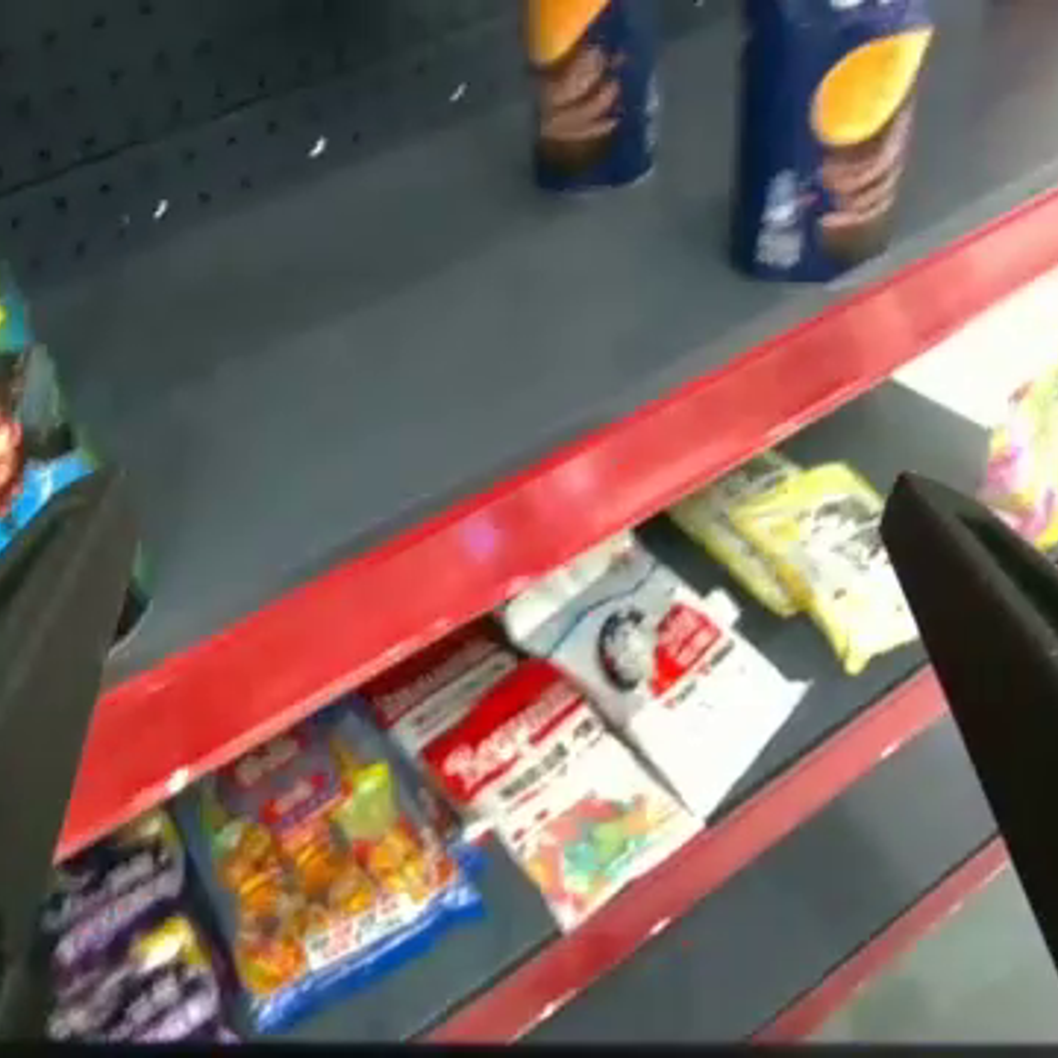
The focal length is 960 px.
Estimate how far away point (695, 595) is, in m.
0.766
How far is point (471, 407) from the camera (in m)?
0.376
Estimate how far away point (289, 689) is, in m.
0.316
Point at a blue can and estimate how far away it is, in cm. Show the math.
Pixel: (580, 160)
Edge pixels: (536, 95), (656, 95)
Size in pixels = 656 - 536 = 120 px
Actual size ≈ 6.0 cm
Depth = focal length * actual size / size in pixels = 960 * 6.0 / 120 = 48.0 cm
